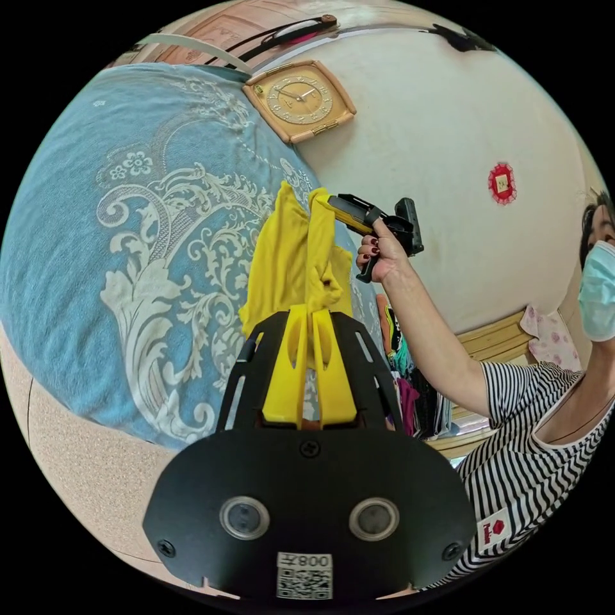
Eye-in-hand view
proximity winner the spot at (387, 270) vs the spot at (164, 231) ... the spot at (164, 231)
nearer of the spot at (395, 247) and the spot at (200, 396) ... the spot at (200, 396)
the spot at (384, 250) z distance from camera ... 269 mm
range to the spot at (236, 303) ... 195 mm
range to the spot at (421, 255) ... 1044 mm
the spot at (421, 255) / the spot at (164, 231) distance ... 1314 mm
